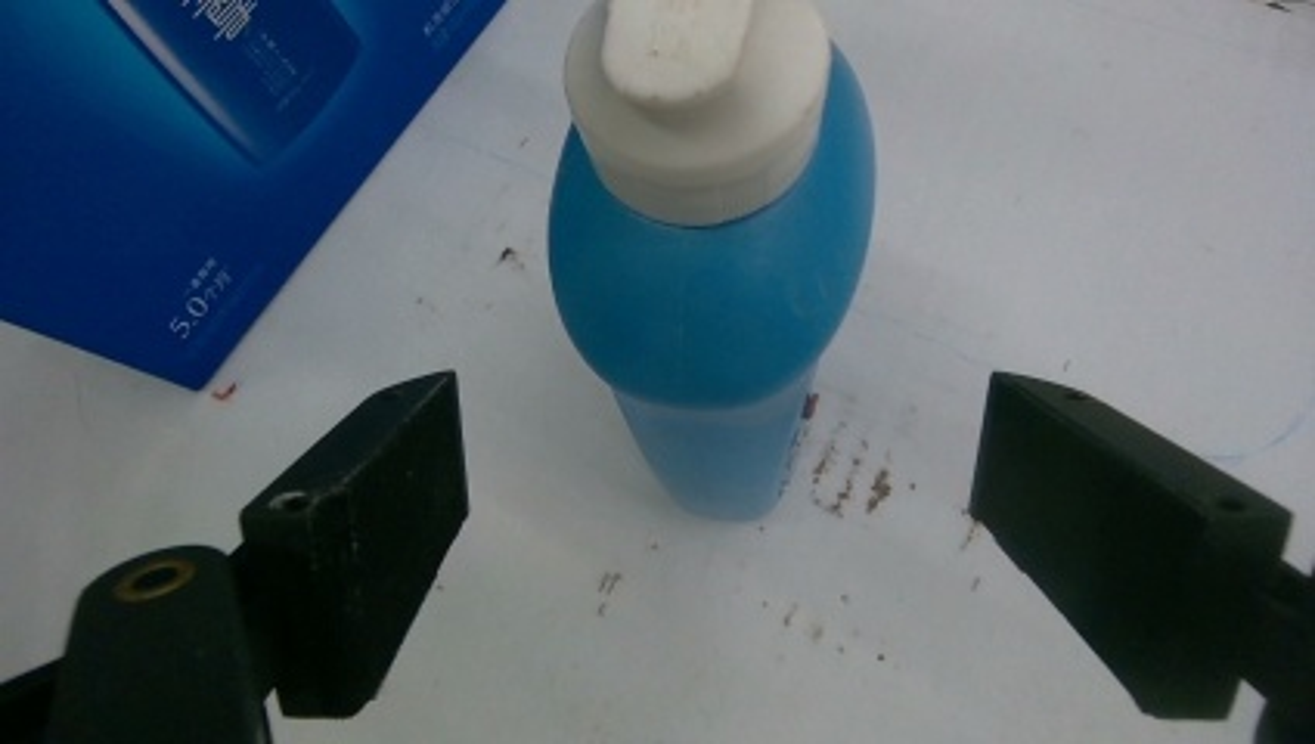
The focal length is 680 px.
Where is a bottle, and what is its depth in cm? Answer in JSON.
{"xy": [714, 190], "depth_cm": 8.4}
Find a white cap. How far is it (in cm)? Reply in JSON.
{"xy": [696, 72], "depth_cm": 7.0}
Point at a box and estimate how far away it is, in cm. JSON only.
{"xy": [206, 116], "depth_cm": 23.6}
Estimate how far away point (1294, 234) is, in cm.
25.4
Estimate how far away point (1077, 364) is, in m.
0.25
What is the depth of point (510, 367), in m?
0.28
